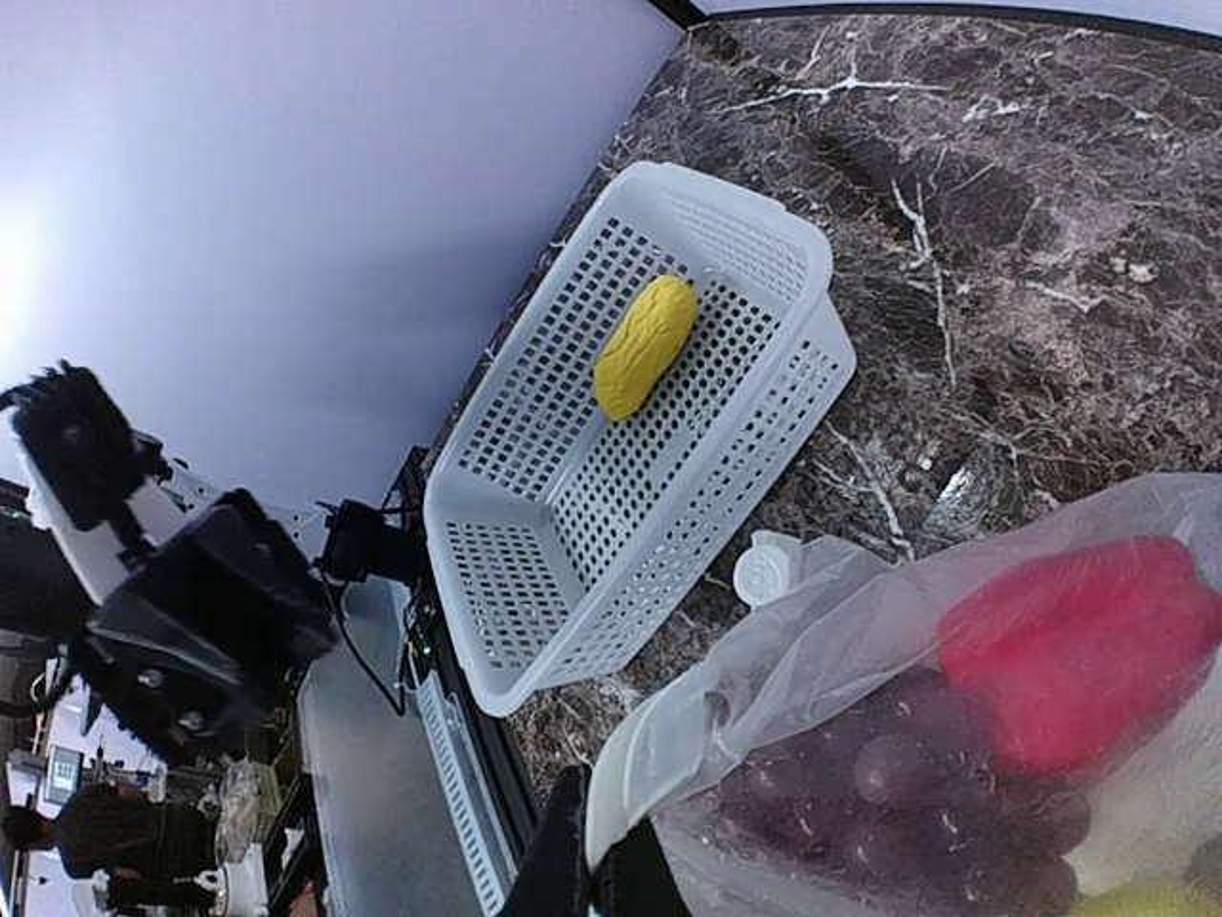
Q1. Of right or left, which half of the picture lacks the red pepper at x=1075, y=616?
A1. left

Q2. Reading the image from its top edge downward, does the lumpy yellow fruit at x=659, y=323 come after the red pepper at x=1075, y=616?
A2. no

Q3. Which side of the red pepper at x=1075, y=616, left or right from the camera's view, can a gripper come in from sideways with no risk of bumping the lumpy yellow fruit at x=659, y=323?
A3. right

Q4. Flicking between left and right images of a stereo camera here, which would appear to jump less: the lumpy yellow fruit at x=659, y=323 or the red pepper at x=1075, y=616?
A4. the lumpy yellow fruit

